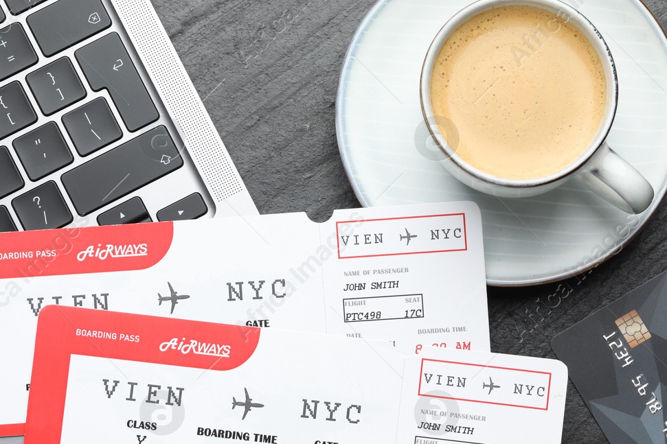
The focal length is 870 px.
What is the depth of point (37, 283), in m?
0.291
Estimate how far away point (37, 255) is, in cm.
28.8
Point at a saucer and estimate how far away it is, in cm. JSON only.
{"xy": [415, 157], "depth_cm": 29.3}
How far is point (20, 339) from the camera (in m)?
0.290
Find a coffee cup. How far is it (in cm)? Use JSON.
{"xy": [527, 101], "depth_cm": 27.7}
